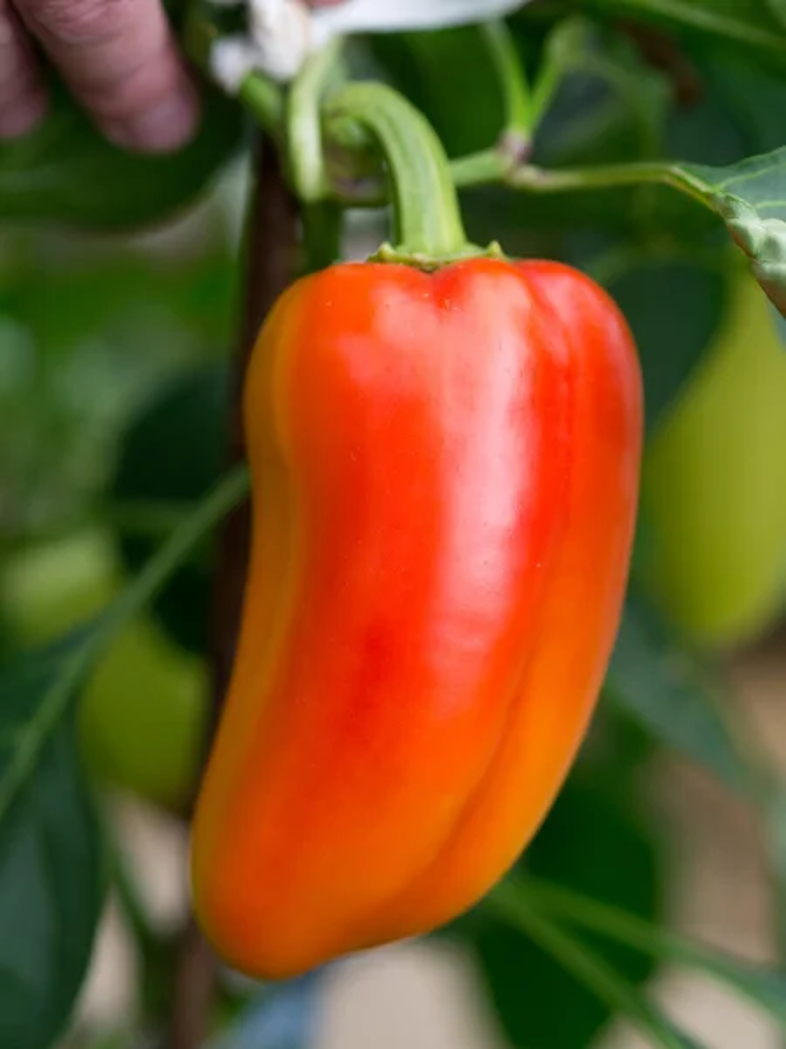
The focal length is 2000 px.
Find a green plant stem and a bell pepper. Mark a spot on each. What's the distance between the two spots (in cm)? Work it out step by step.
Green plant stem: at (584, 179), depth ~ 35.9 cm
Bell pepper: at (413, 598), depth ~ 31.5 cm
Gap in the image plane ~ 8.0 cm
Depth gap = 35.9 - 31.5 = 4.4 cm
Total distance = sqrt(gap in the image plane**2 + depth gap**2) = sqrt(8.0**2 + 4.4**2) = 9.1 cm
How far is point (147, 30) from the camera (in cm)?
34.7
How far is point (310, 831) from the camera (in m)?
0.329
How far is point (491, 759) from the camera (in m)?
0.328
